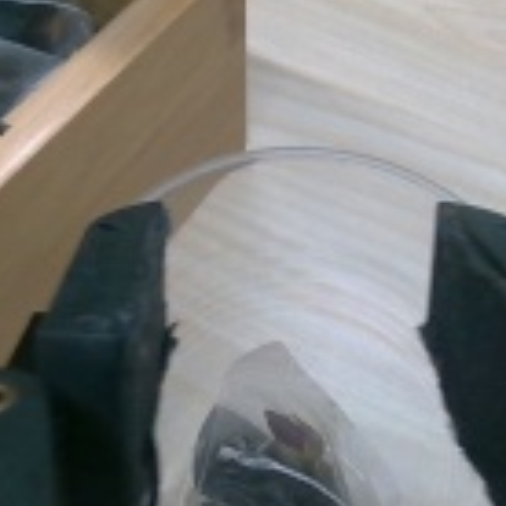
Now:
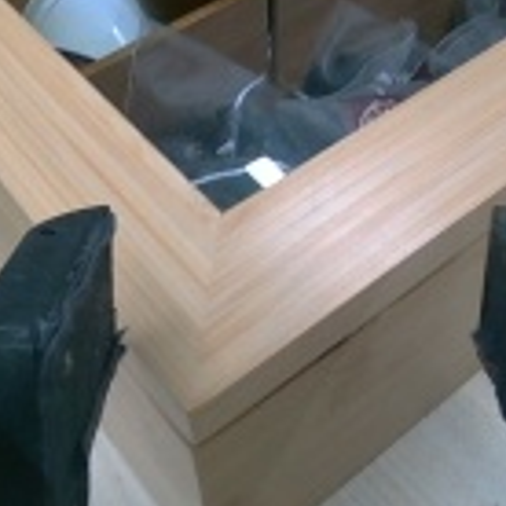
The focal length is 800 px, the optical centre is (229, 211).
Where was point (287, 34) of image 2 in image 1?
out of view
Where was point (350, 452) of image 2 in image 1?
out of view
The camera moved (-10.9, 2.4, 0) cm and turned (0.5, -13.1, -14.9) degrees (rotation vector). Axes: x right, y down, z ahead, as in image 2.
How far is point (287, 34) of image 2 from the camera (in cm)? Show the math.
In image 1: out of view, so can't triangulate
Estimated depth ≈ 19.5 cm
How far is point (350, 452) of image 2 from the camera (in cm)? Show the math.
In image 1: out of view, so can't triangulate
Estimated depth ≈ 16.9 cm
